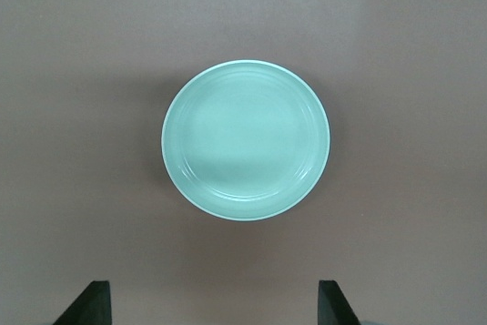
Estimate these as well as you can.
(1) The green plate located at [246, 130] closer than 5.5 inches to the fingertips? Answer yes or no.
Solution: No.
